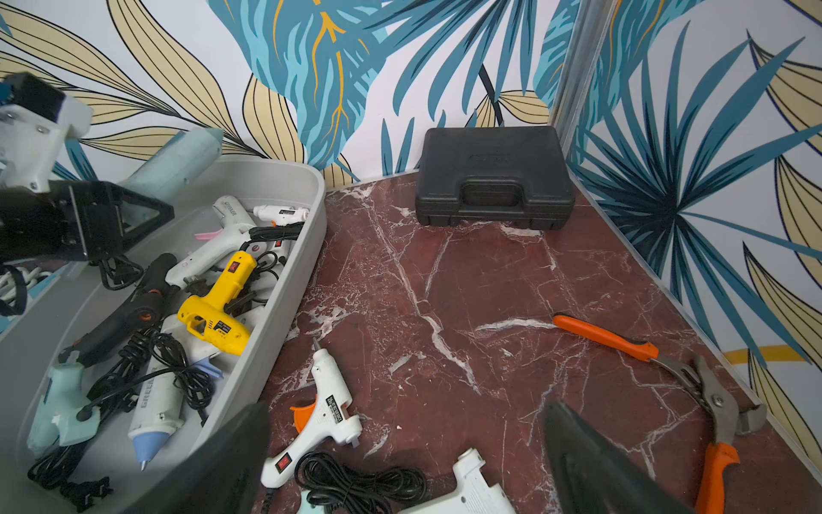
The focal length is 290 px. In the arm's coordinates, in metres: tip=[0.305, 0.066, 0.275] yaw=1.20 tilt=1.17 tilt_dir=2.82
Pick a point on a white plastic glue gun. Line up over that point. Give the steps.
White plastic glue gun: pixel (475, 498)
Spot straight below the gripper: (436, 485)
Offset right in the picture ≈ 0.036 m
Offset up in the picture ≈ -0.011 m
Picture right, in the arm's axes = (cos(yaw), sin(yaw)) = (cos(1.20), sin(1.20)) = (0.362, 0.932)
Picture up, in the arm's axes = (-sin(yaw), cos(yaw)) = (-0.932, 0.362)
Move = offset right · picture right + offset up · picture up = 0.036 · (0.362, 0.932) + (-0.011) · (-0.932, 0.362) = (0.023, 0.030) m
Target = tip + move = (0.305, 0.066) + (0.023, 0.030) = (0.328, 0.096) m
Length of the move = √(0.023² + 0.030²) = 0.038 m
Lined up before the move (within 0.02 m)? 0.038 ≥ 0.02, so no
